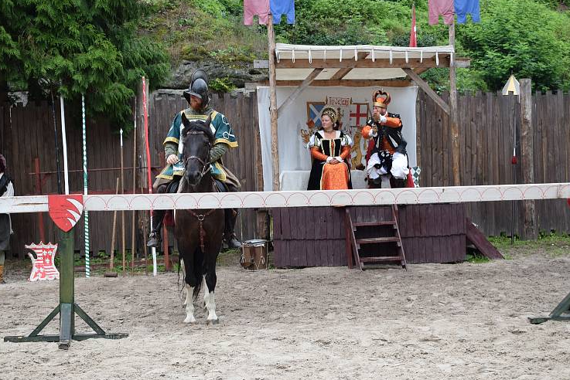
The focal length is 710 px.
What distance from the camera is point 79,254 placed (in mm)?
10901

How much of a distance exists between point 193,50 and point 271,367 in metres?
11.1

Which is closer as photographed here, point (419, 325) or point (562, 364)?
point (562, 364)

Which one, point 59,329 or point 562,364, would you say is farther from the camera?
point 59,329

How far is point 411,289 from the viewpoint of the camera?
8.21 metres

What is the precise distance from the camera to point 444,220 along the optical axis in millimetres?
10072

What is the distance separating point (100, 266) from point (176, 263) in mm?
1095

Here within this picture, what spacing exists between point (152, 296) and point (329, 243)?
2797mm

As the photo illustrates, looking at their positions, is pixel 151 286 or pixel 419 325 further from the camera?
pixel 151 286

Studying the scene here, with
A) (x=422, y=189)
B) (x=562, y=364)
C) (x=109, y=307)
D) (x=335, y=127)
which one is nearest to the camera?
(x=562, y=364)

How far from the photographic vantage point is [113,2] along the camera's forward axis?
9959mm

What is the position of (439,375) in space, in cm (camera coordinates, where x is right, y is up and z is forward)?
(105, -127, 484)

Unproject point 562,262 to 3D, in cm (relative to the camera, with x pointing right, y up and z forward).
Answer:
(381, -99, 977)

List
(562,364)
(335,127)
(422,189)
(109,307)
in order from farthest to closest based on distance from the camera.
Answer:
(335,127)
(109,307)
(422,189)
(562,364)

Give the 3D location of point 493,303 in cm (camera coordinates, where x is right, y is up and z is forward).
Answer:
(215, -117, 732)

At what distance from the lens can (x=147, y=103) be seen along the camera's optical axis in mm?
9906

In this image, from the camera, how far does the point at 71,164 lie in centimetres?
1071

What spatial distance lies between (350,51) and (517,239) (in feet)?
14.6

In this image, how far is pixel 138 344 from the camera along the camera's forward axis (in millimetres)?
5875

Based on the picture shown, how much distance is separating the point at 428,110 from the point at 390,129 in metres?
1.35

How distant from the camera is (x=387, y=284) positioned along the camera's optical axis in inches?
337

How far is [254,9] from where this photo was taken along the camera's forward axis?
9.64m

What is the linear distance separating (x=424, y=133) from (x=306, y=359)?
22.5 ft
